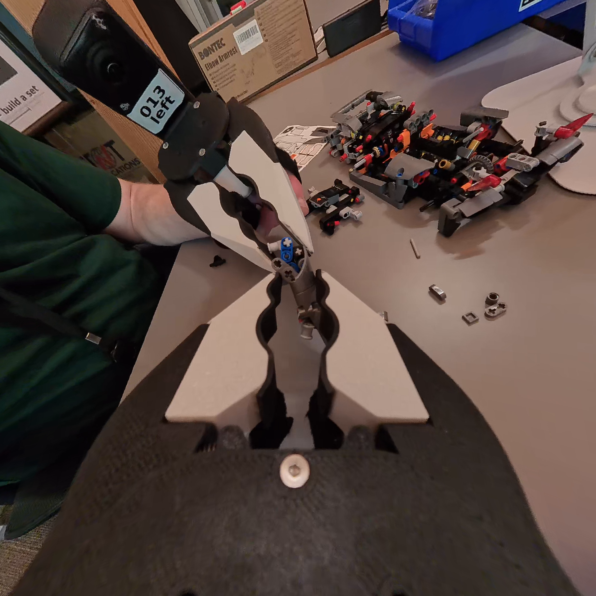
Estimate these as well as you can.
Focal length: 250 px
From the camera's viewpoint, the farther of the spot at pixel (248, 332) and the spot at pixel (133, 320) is the spot at pixel (133, 320).
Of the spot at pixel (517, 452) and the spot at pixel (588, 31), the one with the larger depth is the spot at pixel (588, 31).
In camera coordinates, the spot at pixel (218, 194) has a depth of 18.3 centimetres.
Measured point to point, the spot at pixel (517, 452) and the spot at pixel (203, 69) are 88.3 centimetres apart.
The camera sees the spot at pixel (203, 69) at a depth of 61.8 centimetres.
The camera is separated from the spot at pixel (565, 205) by 21.2 centimetres.
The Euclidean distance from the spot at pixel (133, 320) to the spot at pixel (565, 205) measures 48.2 centimetres.
